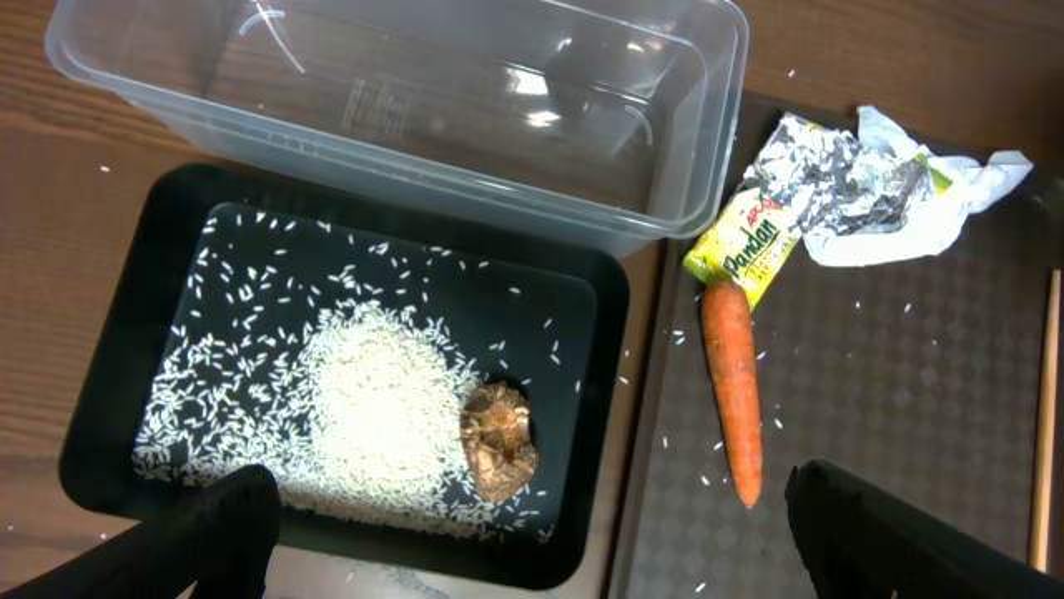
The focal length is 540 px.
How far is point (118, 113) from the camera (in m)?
0.34
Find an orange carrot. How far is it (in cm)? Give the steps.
Location: (730, 391)
Opposite edges: (721, 284), (749, 506)
Size in the image = sqrt((749 - 721)**2 + (506 - 284)**2) = 224 px
True size ~ 13.4 cm
Depth = focal length * true size / size in the image = 540 * 13.4 / 224 = 32.3 cm
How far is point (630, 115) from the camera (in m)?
0.36
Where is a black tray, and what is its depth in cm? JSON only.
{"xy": [100, 415], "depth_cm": 28.1}
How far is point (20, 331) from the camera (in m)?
0.31
